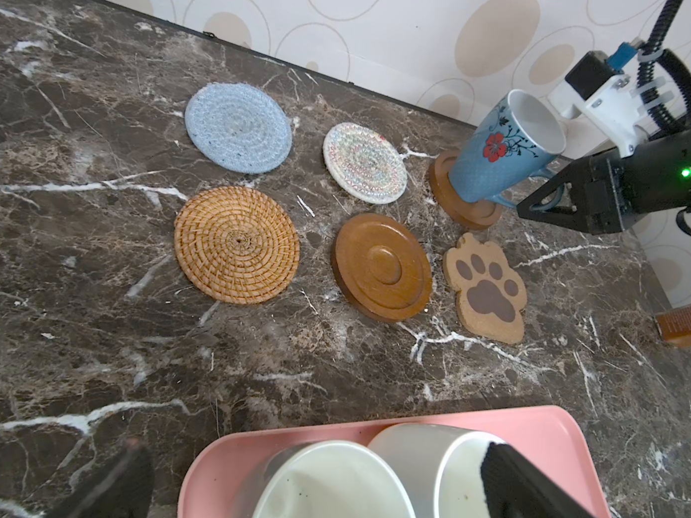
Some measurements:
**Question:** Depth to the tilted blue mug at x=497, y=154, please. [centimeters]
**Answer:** Around 38.6 centimeters

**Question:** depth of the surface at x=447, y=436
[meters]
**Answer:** Around 0.207 meters

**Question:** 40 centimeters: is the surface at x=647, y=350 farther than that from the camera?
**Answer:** Yes

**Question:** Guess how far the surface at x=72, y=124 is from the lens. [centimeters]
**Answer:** Around 26.5 centimeters

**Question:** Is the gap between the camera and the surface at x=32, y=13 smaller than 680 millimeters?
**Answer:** Yes

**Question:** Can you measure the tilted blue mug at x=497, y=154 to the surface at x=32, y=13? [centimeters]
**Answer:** Around 47.0 centimeters

